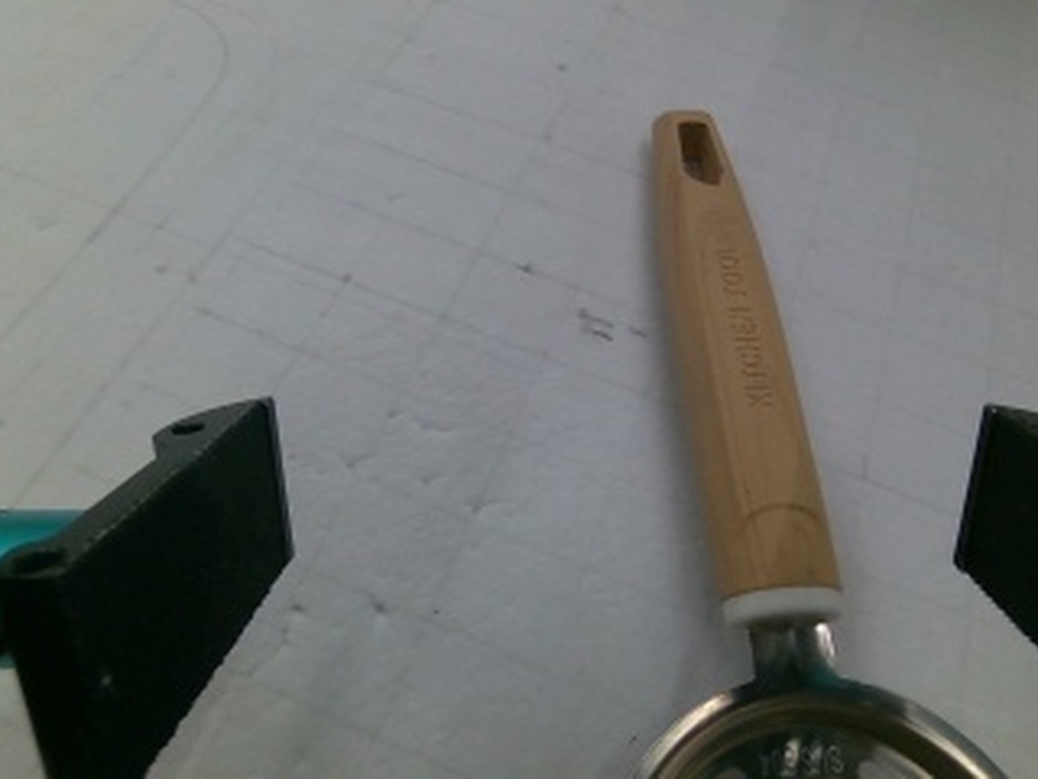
(1) Ignore everything else; how wide is the wooden handle at 750,439?
[a] 8.6 centimeters
[b] 2.0 centimeters
[c] 17.8 centimeters
[d] 4.2 centimeters
Solution: [b]
(2) i need the depth for the wooden handle at 750,439
[a] 20.7 centimeters
[b] 12.5 centimeters
Solution: [b]
